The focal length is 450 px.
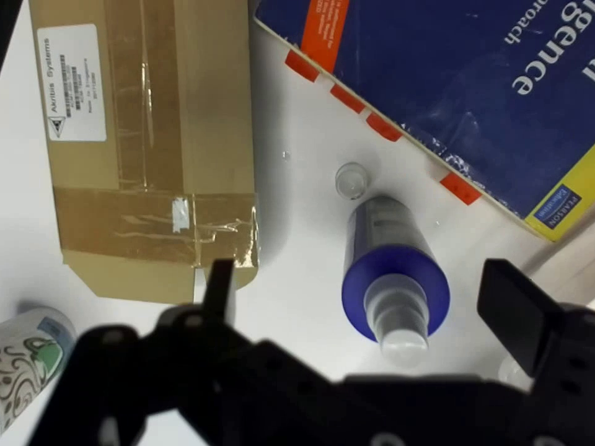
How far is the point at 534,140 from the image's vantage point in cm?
28.7

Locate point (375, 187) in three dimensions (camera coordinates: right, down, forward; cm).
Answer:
(5.9, -2.7, 34.7)

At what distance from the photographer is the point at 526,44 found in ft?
0.902

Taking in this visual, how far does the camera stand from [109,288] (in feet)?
1.121

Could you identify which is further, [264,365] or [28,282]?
[28,282]

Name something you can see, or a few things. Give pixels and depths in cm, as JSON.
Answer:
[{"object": "blue spray bottle", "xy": [395, 279], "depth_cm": 20.9}]

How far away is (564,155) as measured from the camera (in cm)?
28.6

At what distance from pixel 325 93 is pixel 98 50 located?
0.157 m

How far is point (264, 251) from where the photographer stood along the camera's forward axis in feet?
1.216

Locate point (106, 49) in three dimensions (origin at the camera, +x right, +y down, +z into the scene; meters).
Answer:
(-0.124, -0.113, 0.289)

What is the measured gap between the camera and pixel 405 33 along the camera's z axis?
0.282m

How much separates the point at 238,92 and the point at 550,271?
0.825ft

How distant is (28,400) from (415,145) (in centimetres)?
34.1

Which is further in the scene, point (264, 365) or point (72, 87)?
point (72, 87)

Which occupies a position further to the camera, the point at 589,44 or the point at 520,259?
the point at 520,259

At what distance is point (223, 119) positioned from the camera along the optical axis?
286mm

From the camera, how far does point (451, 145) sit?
11.58 inches

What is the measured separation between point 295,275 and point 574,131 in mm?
213
